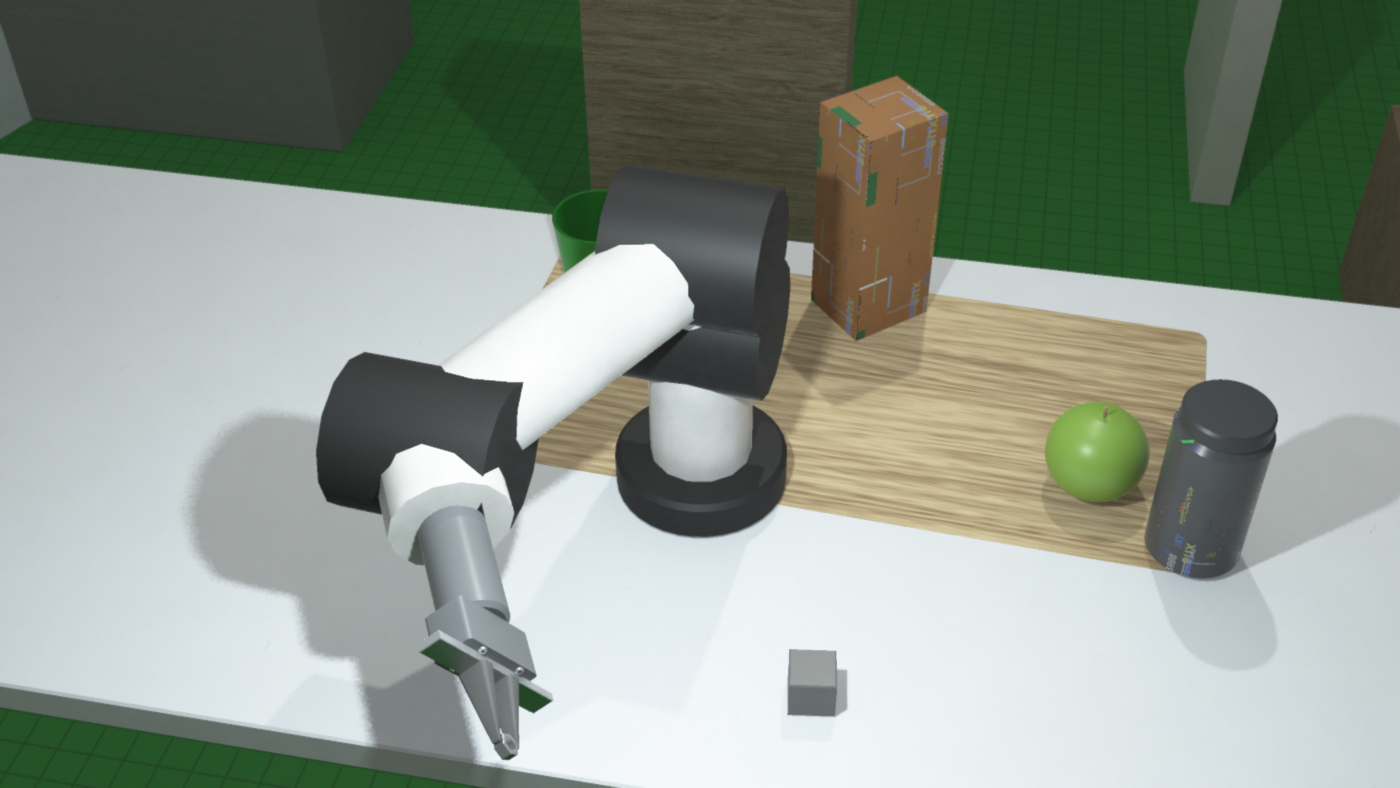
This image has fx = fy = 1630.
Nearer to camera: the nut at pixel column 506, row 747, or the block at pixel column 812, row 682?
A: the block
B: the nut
B
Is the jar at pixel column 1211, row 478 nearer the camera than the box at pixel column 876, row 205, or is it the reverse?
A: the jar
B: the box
A
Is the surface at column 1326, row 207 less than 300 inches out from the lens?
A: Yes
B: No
A
